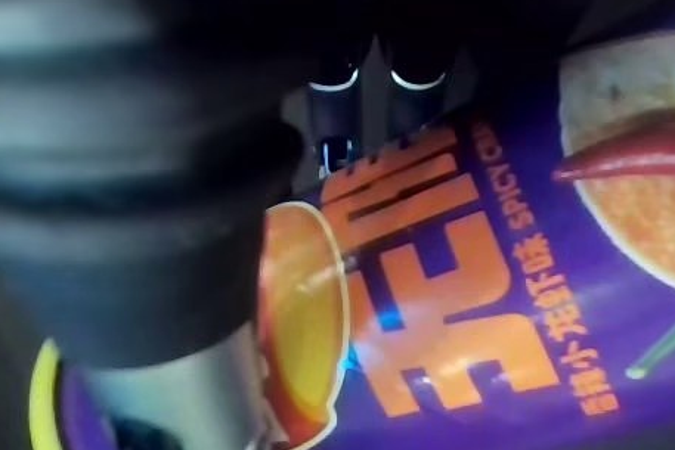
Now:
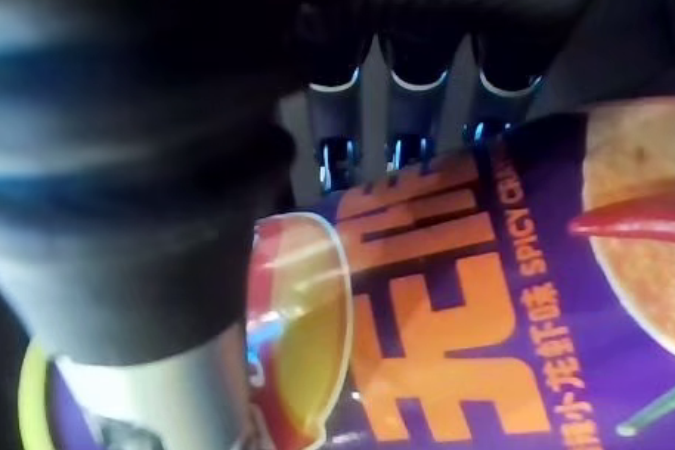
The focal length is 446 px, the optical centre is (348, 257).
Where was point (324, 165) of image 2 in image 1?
on the gripper
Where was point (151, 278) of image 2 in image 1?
on the gripper
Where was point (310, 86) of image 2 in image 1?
on the gripper
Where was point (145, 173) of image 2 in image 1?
on the gripper
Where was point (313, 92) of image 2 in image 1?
on the gripper
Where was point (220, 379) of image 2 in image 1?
on the gripper
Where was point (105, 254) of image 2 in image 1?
on the gripper
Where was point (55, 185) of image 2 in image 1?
on the gripper
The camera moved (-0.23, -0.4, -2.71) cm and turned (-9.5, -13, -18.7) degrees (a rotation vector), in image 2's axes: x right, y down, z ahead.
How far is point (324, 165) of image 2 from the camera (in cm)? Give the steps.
Same point in image 1: it moves with the camera, so can't triangulate
Depth ≈ 14.1 cm
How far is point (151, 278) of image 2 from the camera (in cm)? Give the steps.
Same point in image 1: it moves with the camera, so can't triangulate
Depth ≈ 5.4 cm
